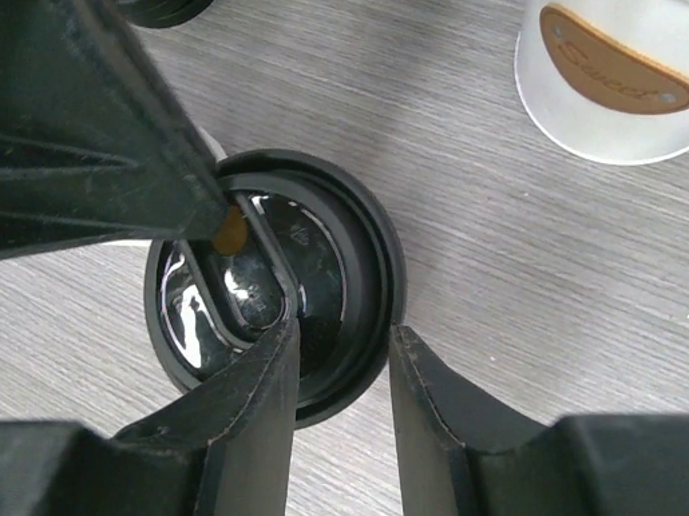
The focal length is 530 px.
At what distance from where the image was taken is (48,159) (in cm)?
11.0

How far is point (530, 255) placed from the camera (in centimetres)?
25.5

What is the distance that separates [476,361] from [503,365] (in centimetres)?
1.3

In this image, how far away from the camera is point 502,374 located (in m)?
0.252

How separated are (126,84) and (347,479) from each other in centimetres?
22.3

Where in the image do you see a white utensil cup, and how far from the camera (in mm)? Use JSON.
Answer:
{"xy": [630, 64], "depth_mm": 162}

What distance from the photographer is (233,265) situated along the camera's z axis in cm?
15.7

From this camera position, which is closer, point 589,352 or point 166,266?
point 166,266

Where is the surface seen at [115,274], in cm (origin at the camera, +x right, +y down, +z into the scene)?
(-13.5, 1.0, 30.9)

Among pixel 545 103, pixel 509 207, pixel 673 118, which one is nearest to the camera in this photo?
pixel 673 118

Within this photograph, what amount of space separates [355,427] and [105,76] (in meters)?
0.212

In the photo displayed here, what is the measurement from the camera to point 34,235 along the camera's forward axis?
12.0 centimetres

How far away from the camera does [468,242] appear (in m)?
0.262

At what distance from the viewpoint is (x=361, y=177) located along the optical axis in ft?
0.913

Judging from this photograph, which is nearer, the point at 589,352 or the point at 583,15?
the point at 583,15

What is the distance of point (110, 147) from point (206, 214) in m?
0.034

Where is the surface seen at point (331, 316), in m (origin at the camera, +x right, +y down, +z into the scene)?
(-0.004, 0.017, 0.150)

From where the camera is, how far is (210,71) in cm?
30.6
